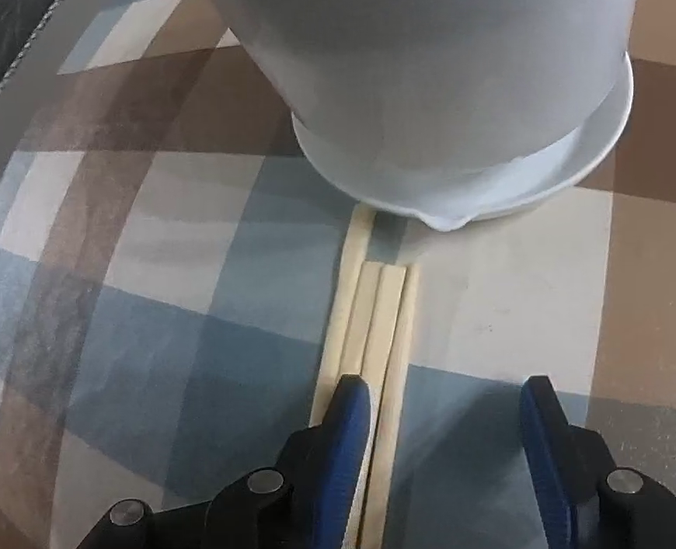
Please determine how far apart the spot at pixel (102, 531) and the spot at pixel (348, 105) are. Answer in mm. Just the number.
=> 96
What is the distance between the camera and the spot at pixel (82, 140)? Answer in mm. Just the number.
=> 237
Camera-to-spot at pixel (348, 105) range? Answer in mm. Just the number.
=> 97
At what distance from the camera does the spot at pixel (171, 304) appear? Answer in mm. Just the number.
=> 171
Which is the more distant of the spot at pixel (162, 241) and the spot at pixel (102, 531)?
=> spot at pixel (162, 241)
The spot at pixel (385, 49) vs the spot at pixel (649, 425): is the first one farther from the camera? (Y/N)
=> N
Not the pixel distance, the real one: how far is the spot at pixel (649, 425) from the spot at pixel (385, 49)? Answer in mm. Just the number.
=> 113
